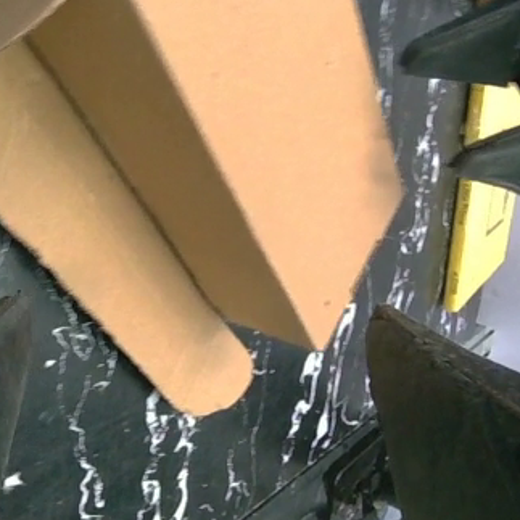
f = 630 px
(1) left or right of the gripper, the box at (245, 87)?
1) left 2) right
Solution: 2
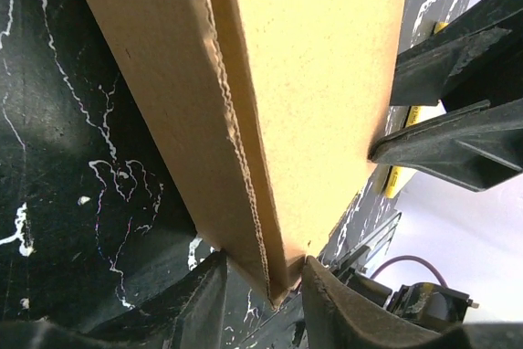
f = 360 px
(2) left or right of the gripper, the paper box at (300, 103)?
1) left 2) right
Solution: 2
